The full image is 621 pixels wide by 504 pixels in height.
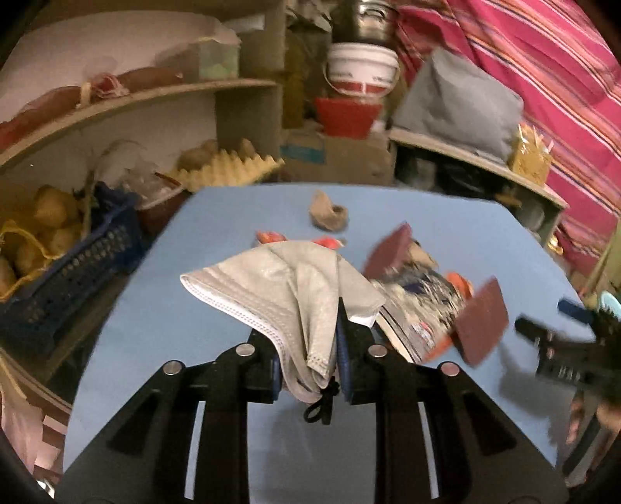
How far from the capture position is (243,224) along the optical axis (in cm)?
34.7

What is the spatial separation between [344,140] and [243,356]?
705mm

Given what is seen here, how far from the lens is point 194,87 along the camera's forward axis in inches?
13.54

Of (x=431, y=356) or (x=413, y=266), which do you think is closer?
(x=431, y=356)

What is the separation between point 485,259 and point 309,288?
0.33 meters

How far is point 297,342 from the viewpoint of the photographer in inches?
3.81

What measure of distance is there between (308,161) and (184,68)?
481 millimetres

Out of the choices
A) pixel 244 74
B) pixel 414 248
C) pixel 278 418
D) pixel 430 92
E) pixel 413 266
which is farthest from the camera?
pixel 430 92

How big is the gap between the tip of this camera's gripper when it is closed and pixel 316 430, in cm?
10.3

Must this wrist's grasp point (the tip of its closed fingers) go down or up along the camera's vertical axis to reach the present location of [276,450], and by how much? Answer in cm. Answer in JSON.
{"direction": "down", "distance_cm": 11.3}

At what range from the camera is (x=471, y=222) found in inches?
15.20

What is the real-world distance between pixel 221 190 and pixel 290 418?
0.41m

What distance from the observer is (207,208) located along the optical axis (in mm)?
383

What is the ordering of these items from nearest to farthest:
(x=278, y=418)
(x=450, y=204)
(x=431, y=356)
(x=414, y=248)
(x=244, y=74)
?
(x=278, y=418) < (x=431, y=356) < (x=414, y=248) < (x=450, y=204) < (x=244, y=74)

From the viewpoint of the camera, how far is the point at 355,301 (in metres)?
0.12

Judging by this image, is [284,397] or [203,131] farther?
[203,131]

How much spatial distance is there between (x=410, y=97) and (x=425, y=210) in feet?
2.20

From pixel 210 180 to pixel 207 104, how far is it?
34.1 cm

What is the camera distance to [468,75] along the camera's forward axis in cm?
54.7

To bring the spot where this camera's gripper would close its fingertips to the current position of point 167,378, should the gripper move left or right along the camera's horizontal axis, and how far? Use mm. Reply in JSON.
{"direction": "left", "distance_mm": 44}

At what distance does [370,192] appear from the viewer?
43.3 centimetres

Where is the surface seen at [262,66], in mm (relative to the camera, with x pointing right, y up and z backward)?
(-149, 556, -572)

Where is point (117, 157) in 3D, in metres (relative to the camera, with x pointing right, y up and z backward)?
(-0.500, 0.230, -0.435)

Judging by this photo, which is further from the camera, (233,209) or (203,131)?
(203,131)

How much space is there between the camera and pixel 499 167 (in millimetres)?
601

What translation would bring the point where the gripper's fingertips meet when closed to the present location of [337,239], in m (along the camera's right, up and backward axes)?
(0.036, 0.046, -0.195)

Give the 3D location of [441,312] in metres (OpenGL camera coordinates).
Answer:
(0.115, -0.057, -0.183)
